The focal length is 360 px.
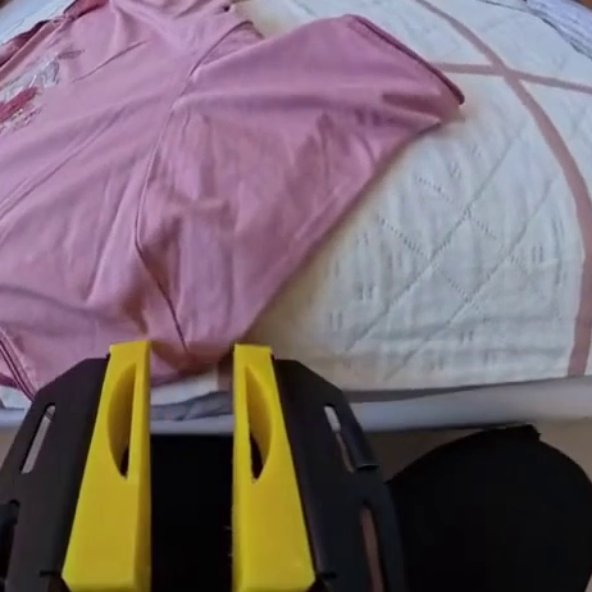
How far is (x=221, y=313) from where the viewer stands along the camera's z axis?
0.683ft

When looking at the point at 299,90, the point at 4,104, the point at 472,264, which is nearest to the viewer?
the point at 472,264

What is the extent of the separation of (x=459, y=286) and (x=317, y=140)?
0.400 ft

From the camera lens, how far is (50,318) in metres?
0.21

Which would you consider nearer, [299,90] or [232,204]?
[232,204]

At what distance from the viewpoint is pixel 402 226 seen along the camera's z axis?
8.27 inches

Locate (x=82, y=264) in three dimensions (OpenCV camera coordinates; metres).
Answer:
(-0.139, -0.028, 0.214)

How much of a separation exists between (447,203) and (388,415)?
6.23 inches

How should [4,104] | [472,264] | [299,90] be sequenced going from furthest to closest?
1. [4,104]
2. [299,90]
3. [472,264]

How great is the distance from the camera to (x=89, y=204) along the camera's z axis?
228 mm

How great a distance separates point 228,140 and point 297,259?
9.8 cm

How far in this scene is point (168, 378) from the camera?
0.22 metres

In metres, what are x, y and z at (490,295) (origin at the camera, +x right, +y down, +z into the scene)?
(0.117, -0.006, 0.209)

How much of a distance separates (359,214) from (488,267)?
0.08 metres

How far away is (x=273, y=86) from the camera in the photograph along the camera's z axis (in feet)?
0.86

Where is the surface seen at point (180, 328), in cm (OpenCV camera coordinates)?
(-6.9, 1.8, 20.9)

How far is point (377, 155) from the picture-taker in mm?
220

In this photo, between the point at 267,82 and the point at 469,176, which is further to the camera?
the point at 267,82

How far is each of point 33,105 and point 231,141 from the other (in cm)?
29.1

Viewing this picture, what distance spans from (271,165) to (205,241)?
0.209ft

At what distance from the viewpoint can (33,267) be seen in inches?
8.59

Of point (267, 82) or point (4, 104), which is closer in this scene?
point (267, 82)

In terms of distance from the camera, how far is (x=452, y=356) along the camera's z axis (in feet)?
0.73
